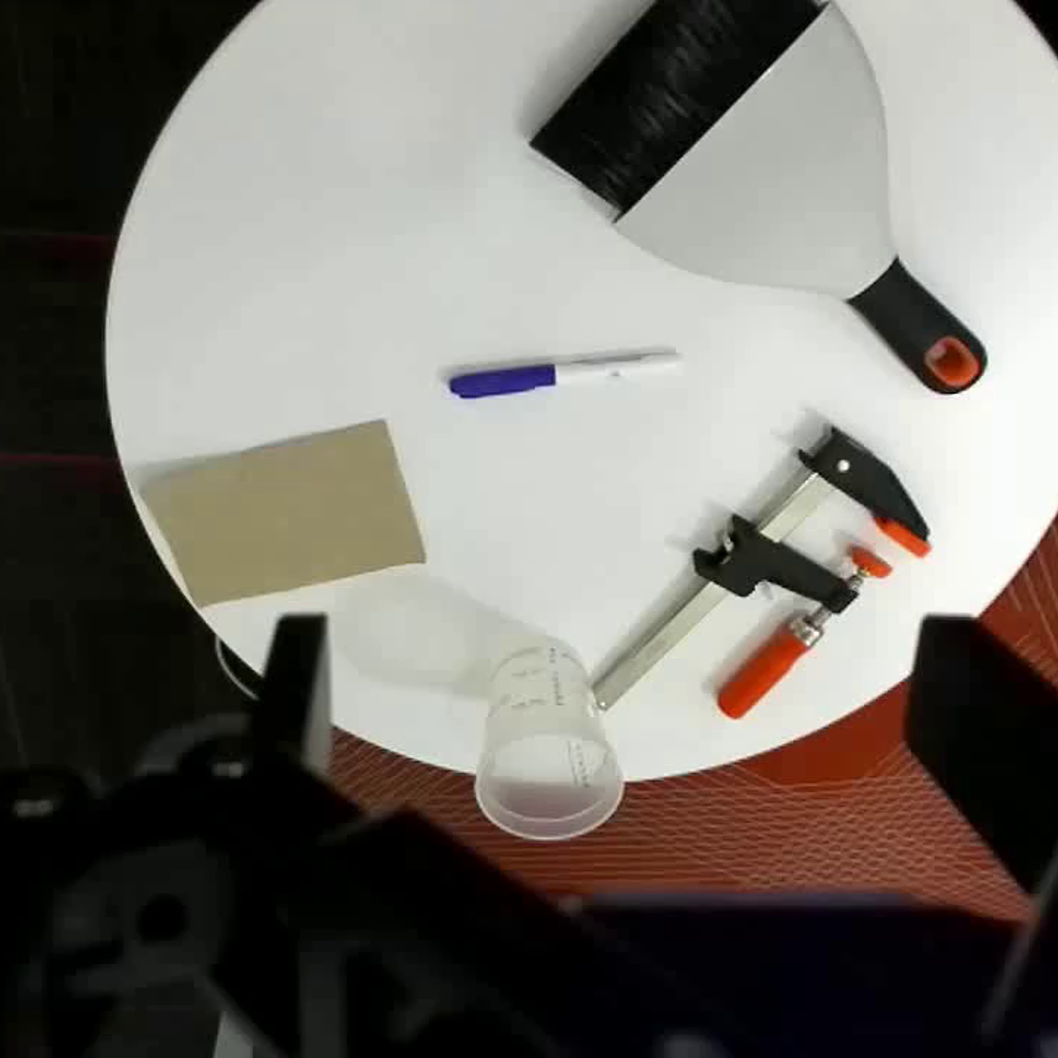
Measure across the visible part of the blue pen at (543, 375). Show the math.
True size ≈ 13.7 cm
Opposite edges: (450, 388), (679, 358)
Size in the image = √((679 - 450)² + (388 - 358)²) = 231 px
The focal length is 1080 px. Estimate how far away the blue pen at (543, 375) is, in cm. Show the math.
Distance from the camera = focal length × true size / size in the image = 1080 × 13.7 / 231 = 64.1 cm
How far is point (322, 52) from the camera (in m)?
0.557
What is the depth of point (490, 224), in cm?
60.2
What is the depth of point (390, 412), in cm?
66.4
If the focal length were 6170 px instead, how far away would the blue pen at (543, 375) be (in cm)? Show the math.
Distance from the camera = focal length × true size / size in the image = 6170 × 13.7 / 231 = 365.9 cm
